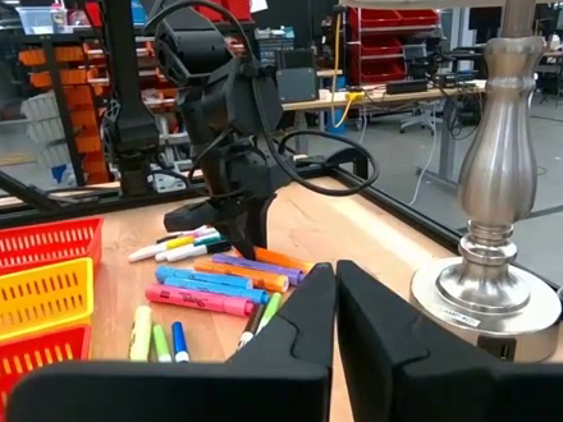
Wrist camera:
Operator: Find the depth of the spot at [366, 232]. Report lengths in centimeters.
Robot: It's about 57.8 centimetres away.
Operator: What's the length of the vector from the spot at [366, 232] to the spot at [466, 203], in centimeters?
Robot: It comes to 24.2 centimetres.
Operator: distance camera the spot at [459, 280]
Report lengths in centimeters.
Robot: The spot at [459, 280] sits about 36.8 centimetres away.
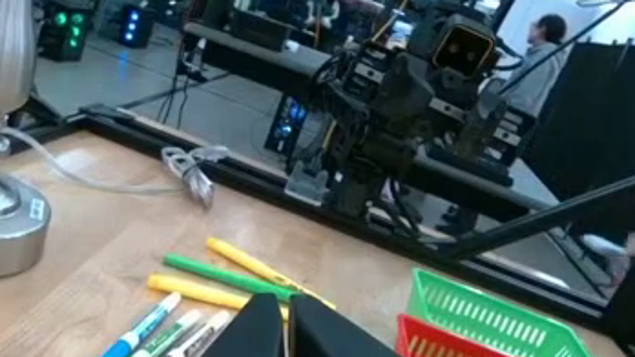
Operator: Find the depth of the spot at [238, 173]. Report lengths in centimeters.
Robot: It's about 77.2 centimetres away.
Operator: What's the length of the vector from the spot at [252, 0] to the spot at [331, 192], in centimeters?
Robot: It comes to 53.7 centimetres.
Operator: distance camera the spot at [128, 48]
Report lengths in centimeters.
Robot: The spot at [128, 48] sits about 519.6 centimetres away.
